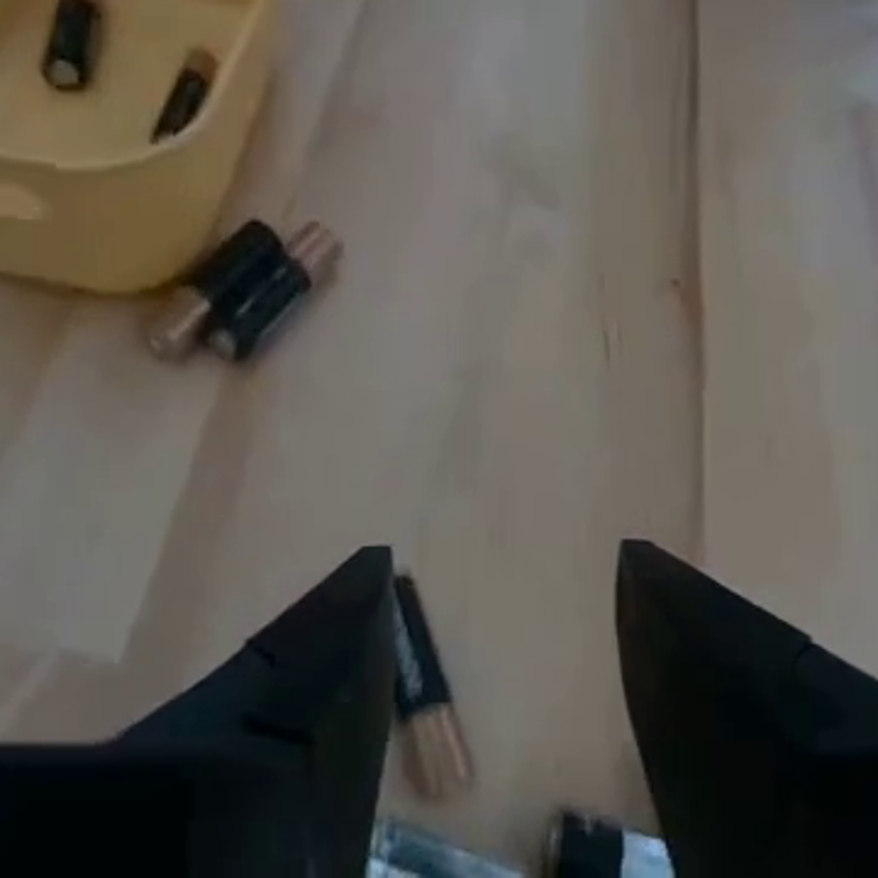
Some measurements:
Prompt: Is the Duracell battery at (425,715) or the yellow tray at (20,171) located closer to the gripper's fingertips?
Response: the Duracell battery

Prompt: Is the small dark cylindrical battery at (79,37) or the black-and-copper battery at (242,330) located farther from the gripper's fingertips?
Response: the small dark cylindrical battery

